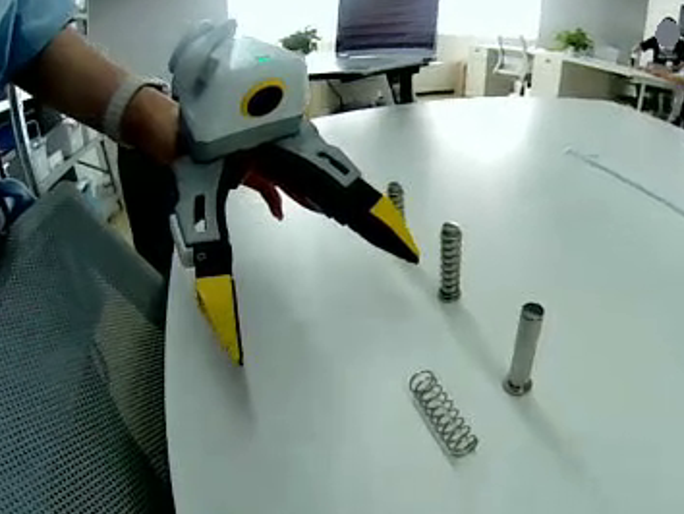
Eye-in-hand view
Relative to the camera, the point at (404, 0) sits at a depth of 0.92 m.
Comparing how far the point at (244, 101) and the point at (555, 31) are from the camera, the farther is the point at (555, 31).
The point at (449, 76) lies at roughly 4.39 m from the camera.
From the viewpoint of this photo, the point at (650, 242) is 0.33 m away.
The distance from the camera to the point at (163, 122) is 0.27 m.
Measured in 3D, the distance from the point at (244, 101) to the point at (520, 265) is 0.24 m.
